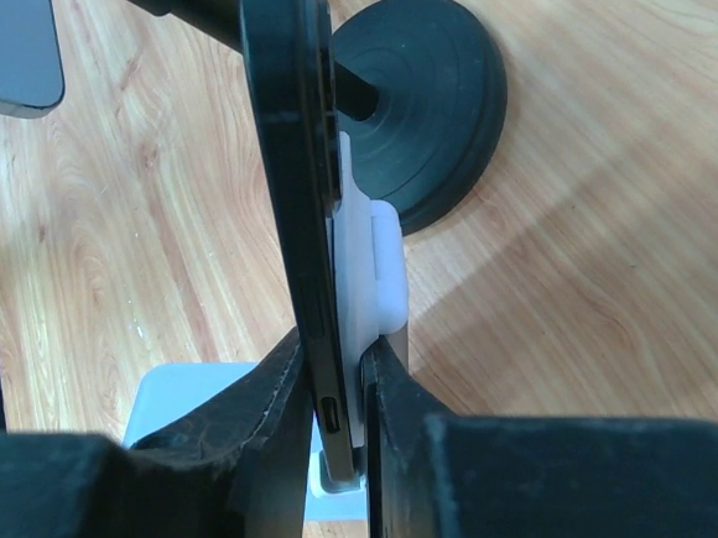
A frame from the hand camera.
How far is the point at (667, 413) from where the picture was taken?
166 millimeters
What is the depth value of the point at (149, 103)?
393 millimeters
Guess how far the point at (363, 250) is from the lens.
135 millimeters
